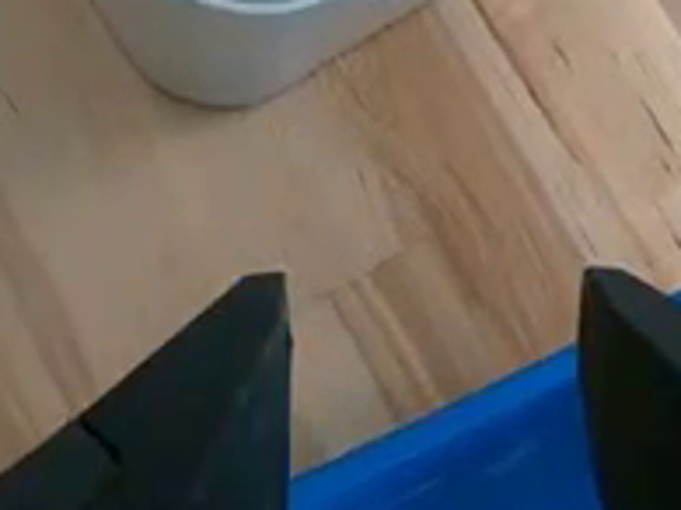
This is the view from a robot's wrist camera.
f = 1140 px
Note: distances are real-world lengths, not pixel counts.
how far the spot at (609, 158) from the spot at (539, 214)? 2.4cm
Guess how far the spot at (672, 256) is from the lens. 28.1cm
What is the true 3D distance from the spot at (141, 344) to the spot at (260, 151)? 5.2cm
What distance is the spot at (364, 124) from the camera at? 27.1cm
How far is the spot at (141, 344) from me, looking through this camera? 25.1cm
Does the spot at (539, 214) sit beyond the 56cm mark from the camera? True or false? False
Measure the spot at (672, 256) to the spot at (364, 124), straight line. 8.3cm
